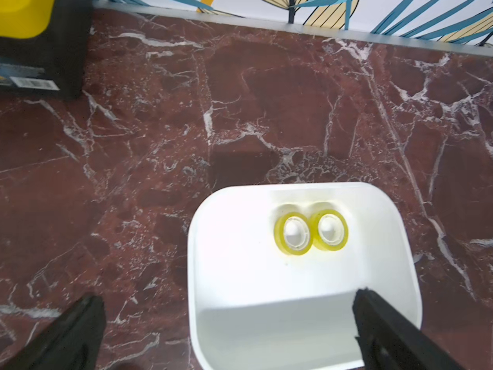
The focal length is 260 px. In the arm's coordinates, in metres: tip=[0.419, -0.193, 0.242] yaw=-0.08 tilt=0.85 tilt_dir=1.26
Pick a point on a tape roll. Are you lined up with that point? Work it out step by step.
Tape roll: pixel (329, 229)
Spot straight below the gripper: (186, 274)
Gap right in the picture ~ 0.183 m
Gap up in the picture ~ 0.044 m
Picture right, in the arm's axes = (cos(yaw), sin(yaw)) = (cos(-0.08), sin(-0.08)) = (0.997, -0.080)
Picture up, in the arm's axes = (-sin(yaw), cos(yaw)) = (0.080, 0.997)
Move = gap right * picture right + gap up * picture up = 0.183 * (0.997, -0.080) + 0.044 * (0.080, 0.997) = (0.186, 0.029) m
New position = tip + move = (0.419, -0.193) + (0.186, 0.029) = (0.605, -0.164) m
Length of the move = sqrt(0.186**2 + 0.029**2) = 0.188 m
Lined up (within 0.02 m)? 0.188 >= 0.02, so no
